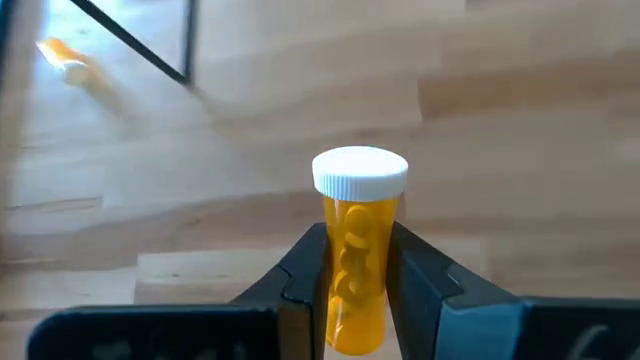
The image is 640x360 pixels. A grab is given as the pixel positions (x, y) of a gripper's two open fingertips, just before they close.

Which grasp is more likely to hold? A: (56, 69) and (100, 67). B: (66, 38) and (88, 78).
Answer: B

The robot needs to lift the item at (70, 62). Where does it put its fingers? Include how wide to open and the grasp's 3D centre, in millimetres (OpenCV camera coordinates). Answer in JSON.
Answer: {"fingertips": [[57, 78], [92, 50]], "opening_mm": 51, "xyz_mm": [-273, -126, 348]}

